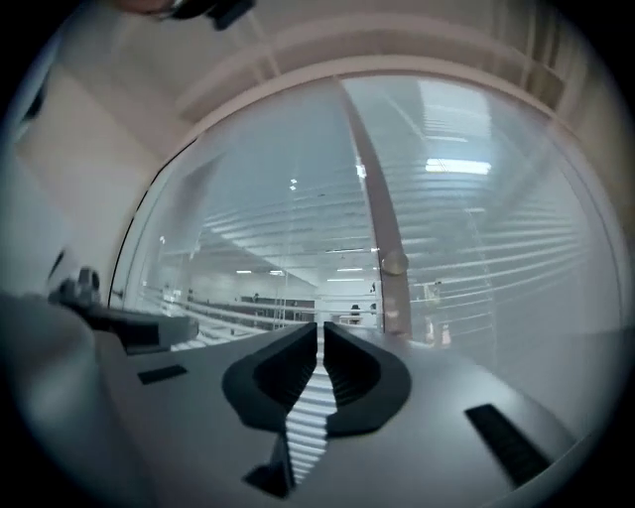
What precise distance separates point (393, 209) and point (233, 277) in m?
0.307

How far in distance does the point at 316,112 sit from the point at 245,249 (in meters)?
0.541

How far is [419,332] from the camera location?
15.5cm

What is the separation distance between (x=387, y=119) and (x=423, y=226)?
367mm

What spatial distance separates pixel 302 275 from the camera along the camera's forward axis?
0.233 meters

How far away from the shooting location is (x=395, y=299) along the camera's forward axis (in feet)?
0.547

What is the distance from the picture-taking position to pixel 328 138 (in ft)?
1.108

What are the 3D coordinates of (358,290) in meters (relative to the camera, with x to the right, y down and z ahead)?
(0.055, 0.052, 0.199)

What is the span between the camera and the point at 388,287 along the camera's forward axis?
17.4cm

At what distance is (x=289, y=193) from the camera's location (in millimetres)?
301

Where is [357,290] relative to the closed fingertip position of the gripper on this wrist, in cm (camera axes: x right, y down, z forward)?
(6.0, -0.1, 9.3)

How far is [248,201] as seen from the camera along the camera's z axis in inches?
13.12

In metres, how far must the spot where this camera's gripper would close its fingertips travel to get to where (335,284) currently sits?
0.112

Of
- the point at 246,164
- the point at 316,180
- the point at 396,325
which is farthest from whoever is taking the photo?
the point at 246,164

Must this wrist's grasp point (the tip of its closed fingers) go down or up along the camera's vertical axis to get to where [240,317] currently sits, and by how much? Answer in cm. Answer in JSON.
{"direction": "down", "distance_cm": 6.0}

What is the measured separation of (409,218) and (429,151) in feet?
0.672

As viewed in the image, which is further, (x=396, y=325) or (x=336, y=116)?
(x=336, y=116)

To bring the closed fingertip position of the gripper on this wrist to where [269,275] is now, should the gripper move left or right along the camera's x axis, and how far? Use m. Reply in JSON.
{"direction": "left", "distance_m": 0.078}

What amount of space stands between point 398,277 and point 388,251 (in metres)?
0.036

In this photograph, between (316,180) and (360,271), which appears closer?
(360,271)

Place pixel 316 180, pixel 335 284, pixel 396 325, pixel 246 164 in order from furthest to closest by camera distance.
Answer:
pixel 246 164
pixel 316 180
pixel 335 284
pixel 396 325

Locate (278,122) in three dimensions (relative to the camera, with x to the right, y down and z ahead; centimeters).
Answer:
(-16.2, -51.7, 47.6)

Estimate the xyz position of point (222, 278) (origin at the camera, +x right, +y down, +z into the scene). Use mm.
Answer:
(-198, 54, 276)

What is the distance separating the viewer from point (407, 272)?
0.572 feet

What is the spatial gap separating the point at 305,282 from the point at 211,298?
0.671 ft

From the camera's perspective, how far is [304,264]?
0.238m

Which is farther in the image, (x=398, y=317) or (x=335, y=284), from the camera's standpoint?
(x=335, y=284)
